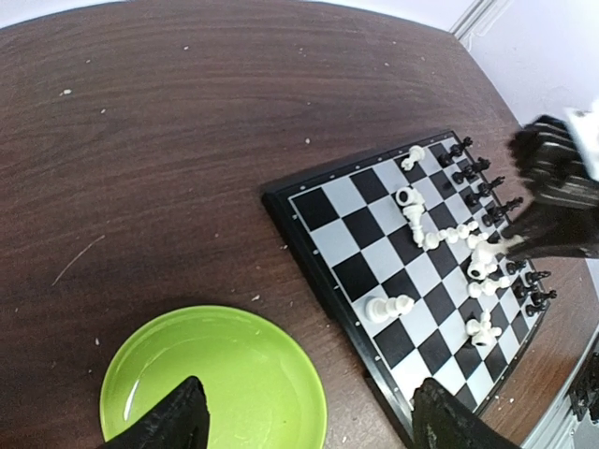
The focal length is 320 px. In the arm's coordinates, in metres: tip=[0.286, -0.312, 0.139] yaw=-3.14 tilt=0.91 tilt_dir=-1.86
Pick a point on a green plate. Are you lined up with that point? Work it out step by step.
Green plate: pixel (265, 393)
Spot straight below the gripper: (248, 381)
Error right in the image: about 0.012 m
Error up in the image: about -0.008 m
Image right, in the arm's axes = (cos(yaw), sin(yaw)) = (cos(-3.14), sin(-3.14)) = (-1.000, -0.002)
Image up, in the arm's axes = (-sin(yaw), cos(yaw)) = (0.002, -1.000)
Move = error right * image right + error up * image up = 0.012 * (-1.000, -0.002) + (-0.008) * (0.002, -1.000) = (-0.012, 0.008) m
New position = tip + move = (0.286, -0.312) + (-0.012, 0.008) = (0.274, -0.304) m
Length of the move = sqrt((-0.012)^2 + 0.008^2) = 0.014 m
Lined up (within 0.02 m)? 0.014 < 0.02, so yes
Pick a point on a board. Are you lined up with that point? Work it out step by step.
Board: pixel (335, 212)
Spot straight below the gripper: (248, 381)
Error right in the image: about 0.060 m
Error up in the image: about 0.134 m
Image right, in the arm's axes = (cos(yaw), sin(yaw)) = (cos(-3.14), sin(-3.14)) = (-1.000, -0.002)
Image up, in the arm's axes = (-sin(yaw), cos(yaw)) = (0.002, -1.000)
Move = error right * image right + error up * image up = 0.060 * (-1.000, -0.002) + 0.134 * (0.002, -1.000) = (-0.060, -0.134) m
New position = tip + move = (0.286, -0.312) + (-0.060, -0.134) = (0.226, -0.446) m
Length of the move = sqrt((-0.060)^2 + (-0.134)^2) = 0.147 m
Lined up (within 0.02 m)? 0.147 >= 0.02, so no
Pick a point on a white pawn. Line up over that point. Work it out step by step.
White pawn: pixel (416, 152)
Spot straight below the gripper: (248, 381)
Error right in the image: about 0.148 m
Error up in the image: about 0.216 m
Image right, in the arm's axes = (cos(yaw), sin(yaw)) = (cos(-3.14), sin(-3.14)) = (-1.000, -0.002)
Image up, in the arm's axes = (-sin(yaw), cos(yaw)) = (0.002, -1.000)
Move = error right * image right + error up * image up = 0.148 * (-1.000, -0.002) + 0.216 * (0.002, -1.000) = (-0.148, -0.216) m
New position = tip + move = (0.286, -0.312) + (-0.148, -0.216) = (0.138, -0.528) m
Length of the move = sqrt((-0.148)^2 + (-0.216)^2) = 0.262 m
Lined up to begin with (within 0.02 m)? 0.262 >= 0.02, so no
